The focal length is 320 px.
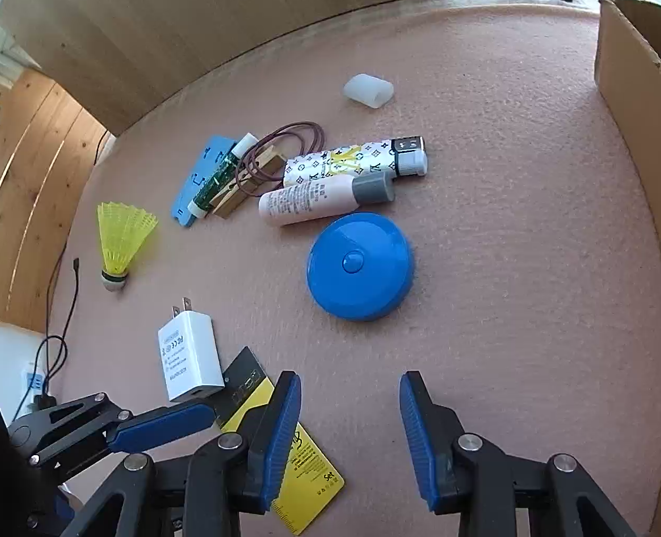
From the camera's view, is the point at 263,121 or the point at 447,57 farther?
the point at 263,121

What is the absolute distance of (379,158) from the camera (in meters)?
0.157

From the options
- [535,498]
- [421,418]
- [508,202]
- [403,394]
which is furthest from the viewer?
[508,202]

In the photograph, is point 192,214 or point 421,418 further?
point 192,214

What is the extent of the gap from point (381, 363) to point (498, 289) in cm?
6.0

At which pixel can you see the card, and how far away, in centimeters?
[308, 479], 13.3 centimeters

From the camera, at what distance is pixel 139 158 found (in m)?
0.354

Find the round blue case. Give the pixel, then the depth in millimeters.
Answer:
(361, 266), 140 millimeters

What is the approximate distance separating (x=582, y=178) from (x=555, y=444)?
0.120 metres

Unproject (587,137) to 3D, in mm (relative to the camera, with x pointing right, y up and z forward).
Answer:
(129, 72, 117)

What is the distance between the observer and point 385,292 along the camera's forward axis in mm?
132

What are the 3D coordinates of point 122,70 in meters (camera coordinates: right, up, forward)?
(-0.299, 0.290, 0.328)

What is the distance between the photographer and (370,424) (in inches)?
5.13

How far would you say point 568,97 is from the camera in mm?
126

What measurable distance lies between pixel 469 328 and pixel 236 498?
0.350 feet

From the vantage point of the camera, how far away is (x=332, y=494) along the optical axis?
12.5cm

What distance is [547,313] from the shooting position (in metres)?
0.109

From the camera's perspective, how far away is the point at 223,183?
0.217 metres

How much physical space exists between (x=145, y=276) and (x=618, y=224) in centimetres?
32.9
